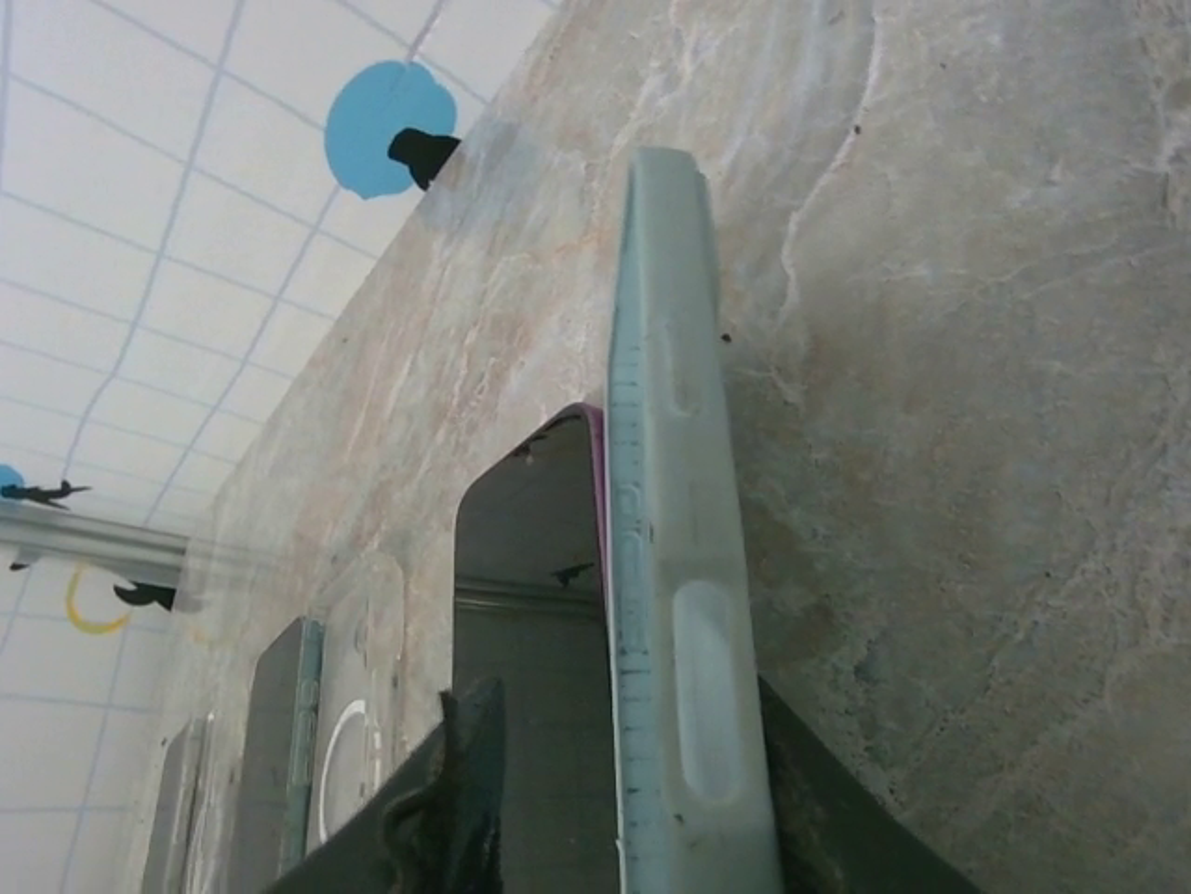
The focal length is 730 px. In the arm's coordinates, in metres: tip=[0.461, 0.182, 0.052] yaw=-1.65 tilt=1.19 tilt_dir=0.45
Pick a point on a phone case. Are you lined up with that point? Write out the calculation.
Phone case: at (680, 559)
Going straight down, the gripper lands at: (822, 736)
Offset right in the image: about 0.022 m, after correcting for the viewing angle (in raw pixels, the point is left of the landing spot)
Offset up in the image: about 0.014 m
Image right, in the arm's axes = (cos(yaw), sin(yaw)) = (cos(-1.65), sin(-1.65)) = (-0.079, -0.997)
Image up, in the arm's axes = (-sin(yaw), cos(yaw)) = (0.997, -0.079)
Move = offset right * image right + offset up * image up = 0.022 * (-0.079, -0.997) + 0.014 * (0.997, -0.079) = (0.012, -0.023) m
New position = tip + move = (0.461, 0.182) + (0.012, -0.023) = (0.473, 0.159) m
Length of the move = sqrt(0.012^2 + (-0.023)^2) = 0.026 m
Lined up (within 0.02 m)? 0.026 >= 0.02, so no
